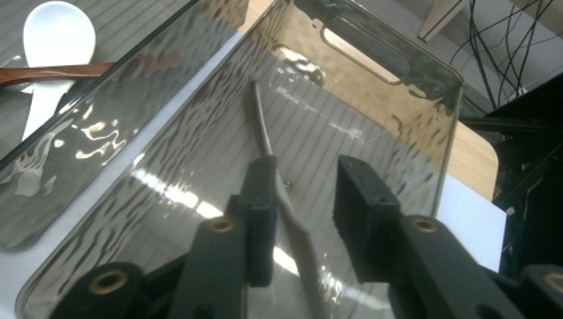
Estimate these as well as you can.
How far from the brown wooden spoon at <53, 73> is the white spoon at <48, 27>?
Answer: The real-world distance between the white spoon at <48, 27> and the brown wooden spoon at <53, 73> is approximately 0.037 m.
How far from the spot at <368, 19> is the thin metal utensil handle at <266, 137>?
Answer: The real-world distance between the thin metal utensil handle at <266, 137> and the spot at <368, 19> is approximately 0.125 m.
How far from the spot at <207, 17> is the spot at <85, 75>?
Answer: The real-world distance between the spot at <85, 75> and the spot at <207, 17> is approximately 0.093 m.
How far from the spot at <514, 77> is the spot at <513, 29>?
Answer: The real-world distance between the spot at <513, 29> and the spot at <514, 77> is approximately 0.338 m.
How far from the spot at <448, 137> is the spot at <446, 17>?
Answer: The real-world distance between the spot at <446, 17> and the spot at <448, 137> is approximately 1.527 m.
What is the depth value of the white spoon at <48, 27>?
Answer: Looking through the camera, the white spoon at <48, 27> is about 0.200 m away.
